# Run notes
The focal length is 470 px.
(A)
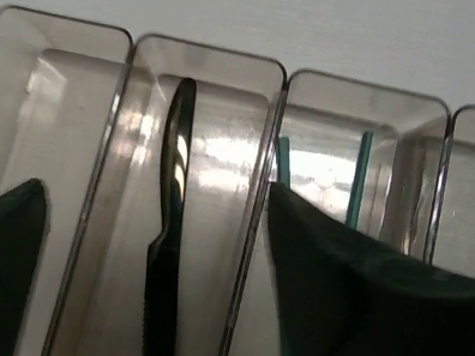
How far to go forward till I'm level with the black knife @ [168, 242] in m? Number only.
0.047
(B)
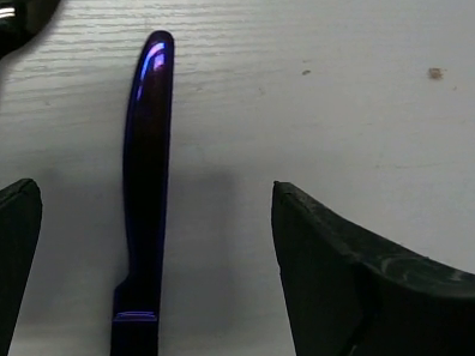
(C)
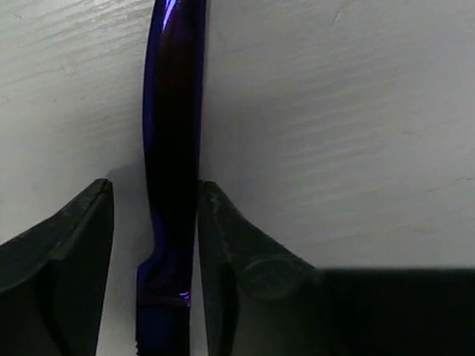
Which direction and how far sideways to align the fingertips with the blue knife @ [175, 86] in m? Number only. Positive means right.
0.007
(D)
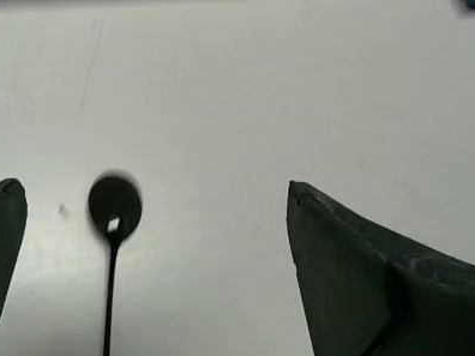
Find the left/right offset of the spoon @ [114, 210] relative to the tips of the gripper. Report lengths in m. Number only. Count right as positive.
-0.036
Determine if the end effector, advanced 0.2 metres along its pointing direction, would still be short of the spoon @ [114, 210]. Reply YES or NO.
NO
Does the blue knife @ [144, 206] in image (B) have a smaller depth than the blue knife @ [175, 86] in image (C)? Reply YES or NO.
NO
